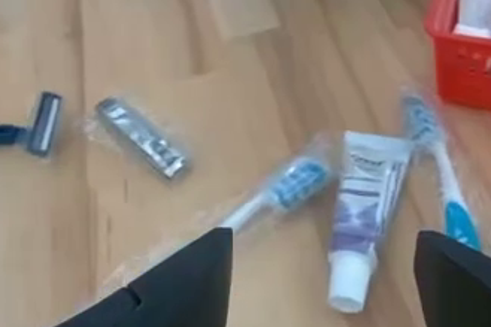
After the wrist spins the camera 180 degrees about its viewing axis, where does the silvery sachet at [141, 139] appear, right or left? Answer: right
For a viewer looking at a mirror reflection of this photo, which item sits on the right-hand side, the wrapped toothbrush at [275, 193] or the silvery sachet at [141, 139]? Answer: the silvery sachet
